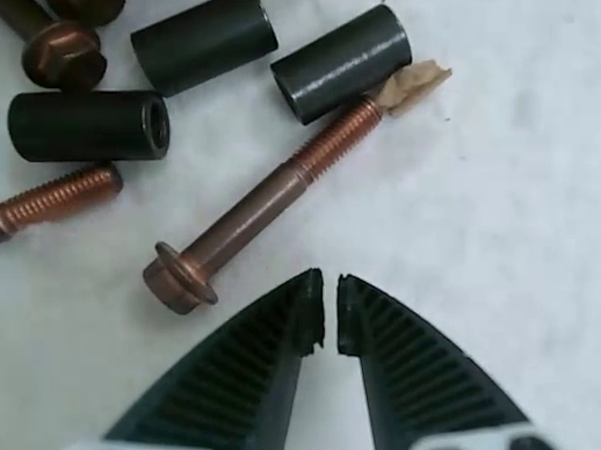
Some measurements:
width of the sleeve? Answer: ~1.8 centimetres
What's the straight distance from the long bolt at pixel (267, 197) over to the sleeve at pixel (341, 63)? Answer: ~4.0 centimetres
Depth estimate for the long bolt, please. Answer: ~13.7 centimetres
How far does the sleeve extend at its longest? Answer: ~3.6 centimetres
